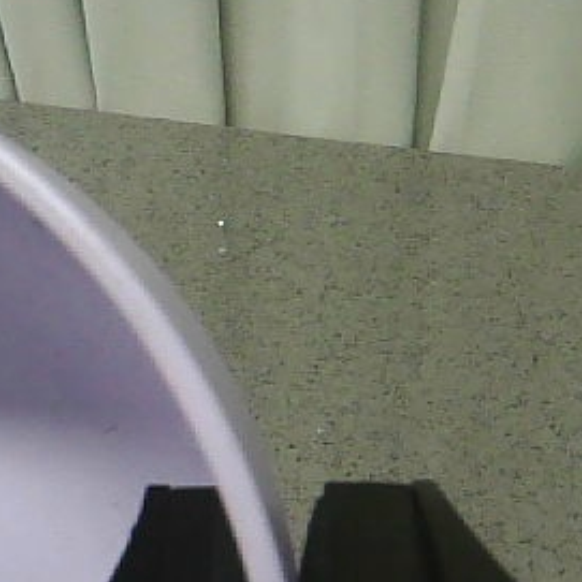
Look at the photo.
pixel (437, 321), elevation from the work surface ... 0 mm
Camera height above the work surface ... 391 mm
